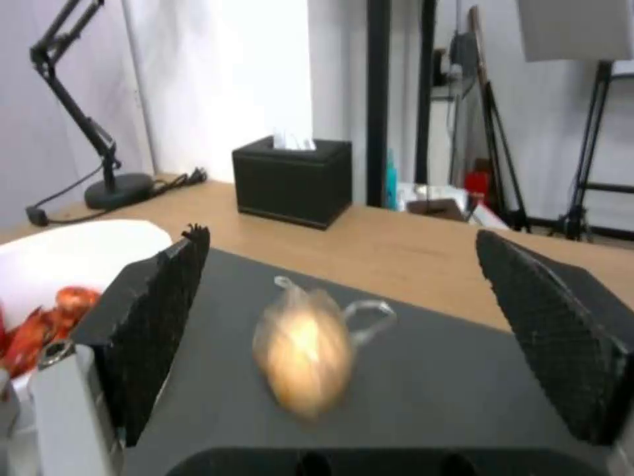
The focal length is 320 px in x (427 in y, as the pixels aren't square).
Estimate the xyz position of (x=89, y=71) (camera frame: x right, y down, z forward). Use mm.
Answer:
(-637, -343, 898)

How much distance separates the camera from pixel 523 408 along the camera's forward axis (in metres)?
0.27

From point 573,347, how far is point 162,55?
3.128 ft

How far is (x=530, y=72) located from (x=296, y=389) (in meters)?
2.65

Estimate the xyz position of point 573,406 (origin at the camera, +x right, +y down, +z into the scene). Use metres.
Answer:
(0.063, 0.031, 0.079)

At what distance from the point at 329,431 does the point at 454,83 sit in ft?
5.73

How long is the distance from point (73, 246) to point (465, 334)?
1.441 ft

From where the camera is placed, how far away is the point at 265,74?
2.242 ft

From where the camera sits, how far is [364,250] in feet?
1.64

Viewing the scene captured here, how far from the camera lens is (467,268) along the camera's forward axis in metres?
0.44

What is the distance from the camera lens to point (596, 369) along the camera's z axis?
72mm

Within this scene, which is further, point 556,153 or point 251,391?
point 556,153

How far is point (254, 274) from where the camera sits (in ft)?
1.52

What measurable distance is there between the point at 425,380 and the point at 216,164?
0.68 m

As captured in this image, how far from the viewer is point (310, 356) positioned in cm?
26.7

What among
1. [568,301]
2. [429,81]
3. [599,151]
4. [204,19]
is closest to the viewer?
[568,301]

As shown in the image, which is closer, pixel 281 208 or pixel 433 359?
pixel 433 359

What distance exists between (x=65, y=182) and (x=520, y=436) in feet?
4.12

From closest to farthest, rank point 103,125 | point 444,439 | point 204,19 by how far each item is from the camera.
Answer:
point 444,439, point 204,19, point 103,125

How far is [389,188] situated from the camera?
905mm

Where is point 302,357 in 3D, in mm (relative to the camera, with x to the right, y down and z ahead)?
(-12, 76, 267)

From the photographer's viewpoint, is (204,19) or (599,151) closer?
(204,19)

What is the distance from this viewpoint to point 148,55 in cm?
85.4
